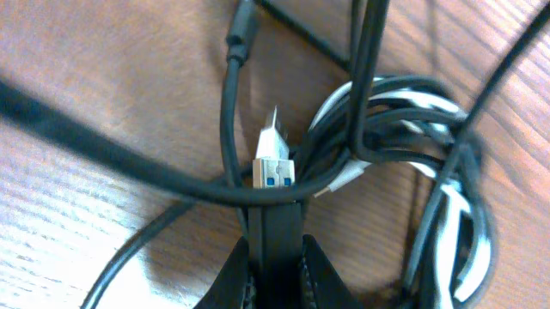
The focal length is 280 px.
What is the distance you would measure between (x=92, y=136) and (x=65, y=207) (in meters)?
0.027

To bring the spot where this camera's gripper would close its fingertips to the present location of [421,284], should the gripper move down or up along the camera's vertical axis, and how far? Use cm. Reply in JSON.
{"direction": "down", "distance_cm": 2.4}

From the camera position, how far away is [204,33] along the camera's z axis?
4.26 inches

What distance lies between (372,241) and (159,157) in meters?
0.098

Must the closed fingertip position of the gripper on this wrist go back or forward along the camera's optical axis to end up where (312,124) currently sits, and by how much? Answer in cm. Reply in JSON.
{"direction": "forward", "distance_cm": 2.0}

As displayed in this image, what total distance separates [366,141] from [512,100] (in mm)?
101

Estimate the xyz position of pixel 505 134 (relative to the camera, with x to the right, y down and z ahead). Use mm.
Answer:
(122, -11, 148)

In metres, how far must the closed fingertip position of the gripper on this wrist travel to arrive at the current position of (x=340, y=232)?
0.040

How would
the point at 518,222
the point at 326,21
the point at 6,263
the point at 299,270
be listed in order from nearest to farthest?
the point at 299,270 → the point at 6,263 → the point at 326,21 → the point at 518,222

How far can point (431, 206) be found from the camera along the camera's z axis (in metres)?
0.124

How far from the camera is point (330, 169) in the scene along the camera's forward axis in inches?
4.02

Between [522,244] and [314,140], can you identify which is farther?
[522,244]

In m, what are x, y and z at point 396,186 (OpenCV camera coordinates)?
(0.056, 0.015, 0.130)

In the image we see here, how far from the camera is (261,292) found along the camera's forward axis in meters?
0.061

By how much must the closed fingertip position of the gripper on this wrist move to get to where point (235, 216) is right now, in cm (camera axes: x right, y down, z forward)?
(-1.6, -0.9, 1.6)

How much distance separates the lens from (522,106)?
0.495 ft

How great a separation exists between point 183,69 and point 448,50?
0.127 metres

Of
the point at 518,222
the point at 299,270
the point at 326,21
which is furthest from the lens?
the point at 518,222

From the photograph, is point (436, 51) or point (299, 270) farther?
point (436, 51)

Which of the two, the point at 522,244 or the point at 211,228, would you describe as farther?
the point at 522,244

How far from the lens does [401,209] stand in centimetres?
13.1

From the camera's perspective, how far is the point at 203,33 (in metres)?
0.108

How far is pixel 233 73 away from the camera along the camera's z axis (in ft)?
0.346

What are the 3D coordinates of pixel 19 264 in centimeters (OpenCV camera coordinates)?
(-8.7, 3.7, 9.3)

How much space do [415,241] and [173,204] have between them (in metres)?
0.107

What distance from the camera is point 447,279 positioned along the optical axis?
0.387 feet
